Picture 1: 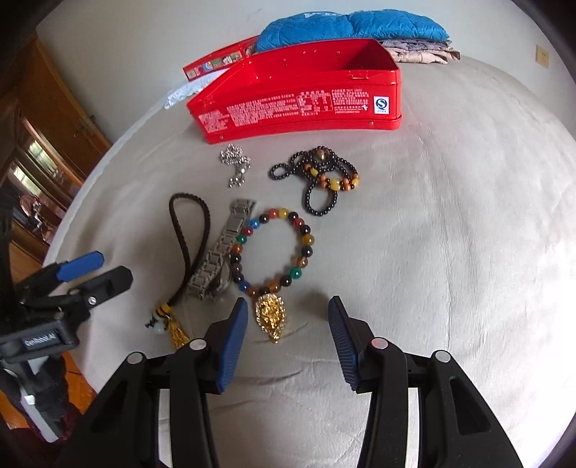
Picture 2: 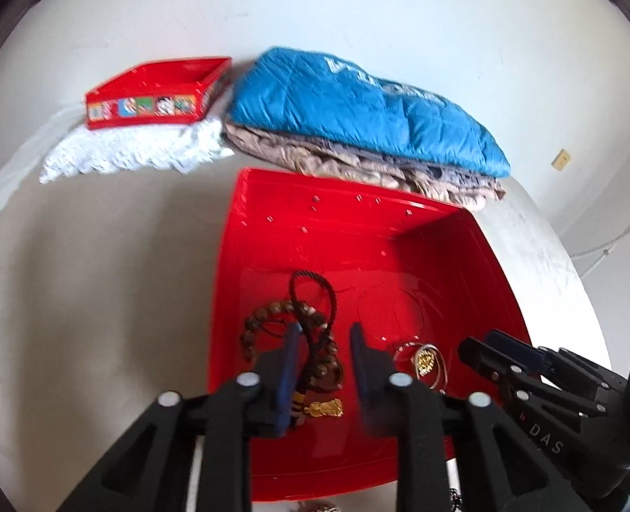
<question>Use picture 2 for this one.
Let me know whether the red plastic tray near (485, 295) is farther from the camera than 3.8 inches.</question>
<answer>Yes</answer>
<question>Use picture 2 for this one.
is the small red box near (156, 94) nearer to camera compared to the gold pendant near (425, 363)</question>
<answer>No</answer>
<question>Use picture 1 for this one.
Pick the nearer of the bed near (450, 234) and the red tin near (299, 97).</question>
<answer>The bed</answer>
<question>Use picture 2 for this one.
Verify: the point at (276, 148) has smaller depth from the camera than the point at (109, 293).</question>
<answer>No</answer>
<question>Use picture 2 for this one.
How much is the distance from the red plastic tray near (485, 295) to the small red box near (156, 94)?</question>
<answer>Around 19.7 inches</answer>
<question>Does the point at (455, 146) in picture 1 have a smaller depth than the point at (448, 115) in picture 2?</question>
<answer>Yes</answer>
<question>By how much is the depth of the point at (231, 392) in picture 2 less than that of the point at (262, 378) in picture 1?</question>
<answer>1.8 inches</answer>
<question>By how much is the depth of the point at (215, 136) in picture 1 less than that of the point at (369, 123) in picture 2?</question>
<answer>2.6 inches</answer>
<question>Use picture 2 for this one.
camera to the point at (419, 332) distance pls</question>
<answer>Around 9.0 inches</answer>
